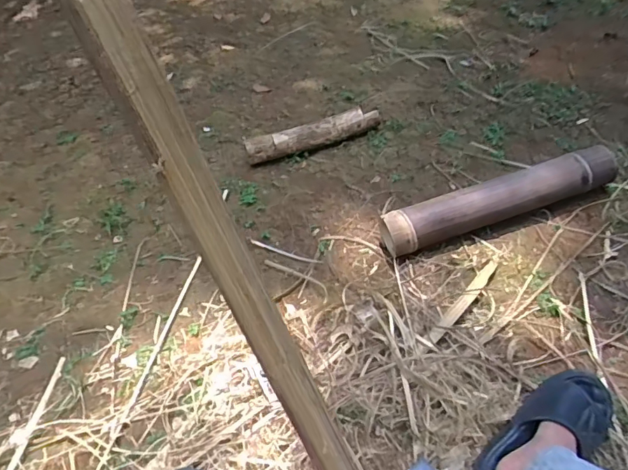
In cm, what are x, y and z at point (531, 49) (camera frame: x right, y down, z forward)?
(80.7, -69.1, 182.0)

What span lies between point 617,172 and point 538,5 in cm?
142.3

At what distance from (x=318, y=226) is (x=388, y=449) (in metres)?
0.594

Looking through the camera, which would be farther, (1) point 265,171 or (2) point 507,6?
(2) point 507,6

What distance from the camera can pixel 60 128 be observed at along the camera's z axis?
177.9cm

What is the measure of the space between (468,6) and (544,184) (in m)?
1.435

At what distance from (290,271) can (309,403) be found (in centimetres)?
88.6

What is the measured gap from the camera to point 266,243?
124.2 cm

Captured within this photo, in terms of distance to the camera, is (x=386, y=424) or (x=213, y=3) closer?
(x=386, y=424)

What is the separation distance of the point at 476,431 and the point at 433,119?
3.448 feet

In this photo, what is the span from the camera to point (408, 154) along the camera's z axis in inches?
56.02

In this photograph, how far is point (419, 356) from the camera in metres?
0.901

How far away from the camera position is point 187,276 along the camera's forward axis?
1198mm

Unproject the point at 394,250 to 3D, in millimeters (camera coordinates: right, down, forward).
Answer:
(185, 35, 1126)

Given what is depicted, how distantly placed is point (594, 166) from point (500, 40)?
3.144 ft

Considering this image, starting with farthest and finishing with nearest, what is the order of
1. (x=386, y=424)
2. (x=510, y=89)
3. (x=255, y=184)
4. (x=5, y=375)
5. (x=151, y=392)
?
(x=510, y=89)
(x=255, y=184)
(x=5, y=375)
(x=151, y=392)
(x=386, y=424)

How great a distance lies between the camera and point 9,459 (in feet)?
2.904

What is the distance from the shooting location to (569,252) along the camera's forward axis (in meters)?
1.093

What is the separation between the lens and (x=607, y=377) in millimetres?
852

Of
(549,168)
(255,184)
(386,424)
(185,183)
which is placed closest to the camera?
(185,183)

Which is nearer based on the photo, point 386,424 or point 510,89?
point 386,424

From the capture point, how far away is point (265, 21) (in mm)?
2375

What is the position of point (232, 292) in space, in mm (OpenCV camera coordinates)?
(-39, 28, 233)
